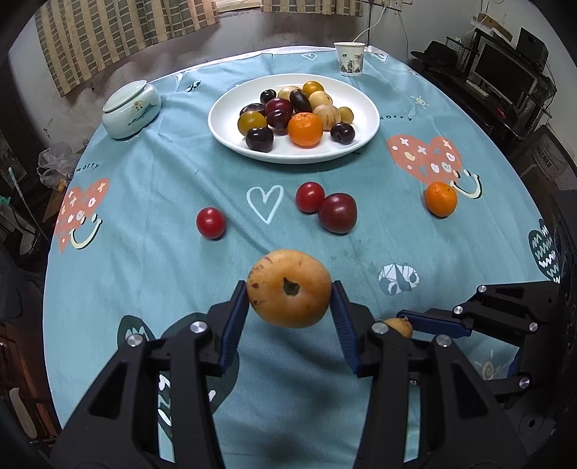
I'd like the distance from the camera to point (445,237). (in millimeters) Roughly is fine.
Answer: Roughly 218 mm
nearer the camera? point (198,157) or point (441,297)
Answer: Point (441,297)
How much deeper does point (357,174) sit in the image than point (264,356) in millimeters? Roughly is fine.
Answer: Roughly 93 mm
What is the depth value of point (407,73) in millimeters? Roughly is fine.
Answer: Roughly 414 mm
